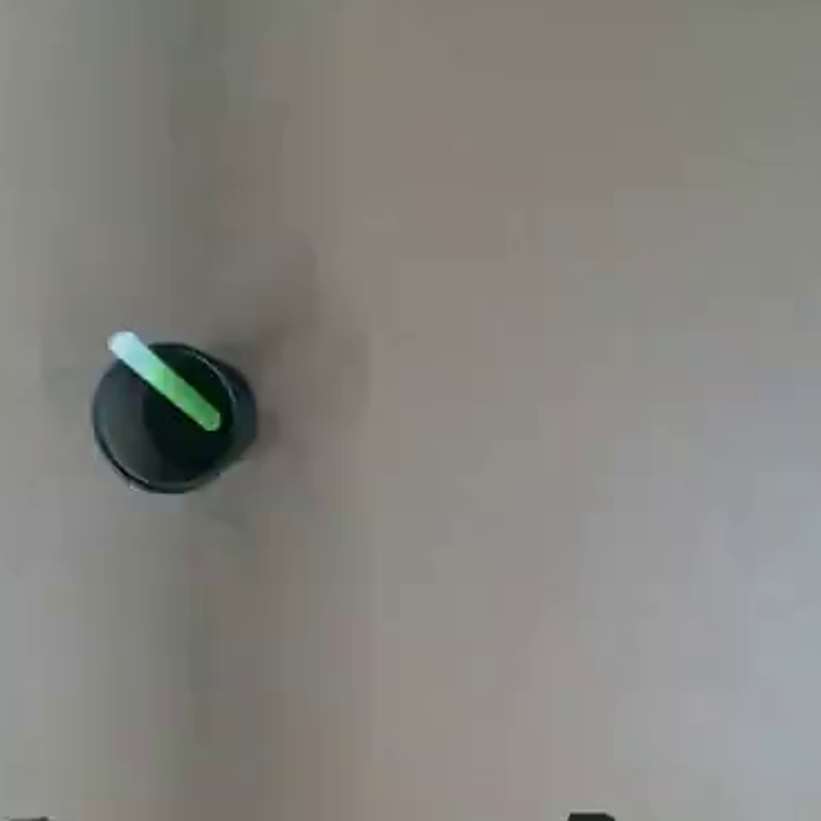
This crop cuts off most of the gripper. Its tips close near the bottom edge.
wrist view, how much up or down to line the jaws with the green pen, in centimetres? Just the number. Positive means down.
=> -11
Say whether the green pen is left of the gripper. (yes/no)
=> Yes.
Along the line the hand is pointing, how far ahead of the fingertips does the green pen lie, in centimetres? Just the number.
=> 34
